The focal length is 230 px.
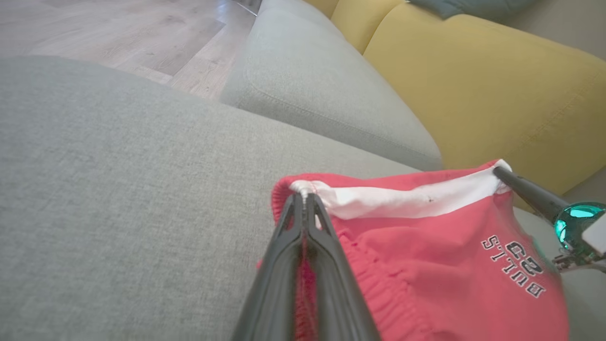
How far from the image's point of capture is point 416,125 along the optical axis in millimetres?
609

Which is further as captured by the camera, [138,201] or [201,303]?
[138,201]

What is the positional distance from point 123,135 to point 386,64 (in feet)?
3.808

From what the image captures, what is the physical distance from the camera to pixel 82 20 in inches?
39.58

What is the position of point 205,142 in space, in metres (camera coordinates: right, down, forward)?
(-0.084, -0.033, 0.201)

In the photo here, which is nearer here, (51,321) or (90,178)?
(51,321)

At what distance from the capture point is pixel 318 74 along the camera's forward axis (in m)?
0.537

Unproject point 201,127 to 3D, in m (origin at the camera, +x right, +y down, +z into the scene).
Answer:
(-0.095, -0.050, 0.218)

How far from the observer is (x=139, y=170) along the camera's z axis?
154mm

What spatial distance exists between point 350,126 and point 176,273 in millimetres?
429

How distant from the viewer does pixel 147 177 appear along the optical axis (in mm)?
152

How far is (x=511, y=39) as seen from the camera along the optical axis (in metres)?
0.582

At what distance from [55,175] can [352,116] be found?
45.8 centimetres

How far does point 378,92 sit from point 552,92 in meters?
0.370

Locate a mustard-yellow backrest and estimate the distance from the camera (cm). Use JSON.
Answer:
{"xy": [497, 85], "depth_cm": 55.8}

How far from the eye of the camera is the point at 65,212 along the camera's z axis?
0.384ft

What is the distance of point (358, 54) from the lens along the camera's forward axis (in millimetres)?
1047
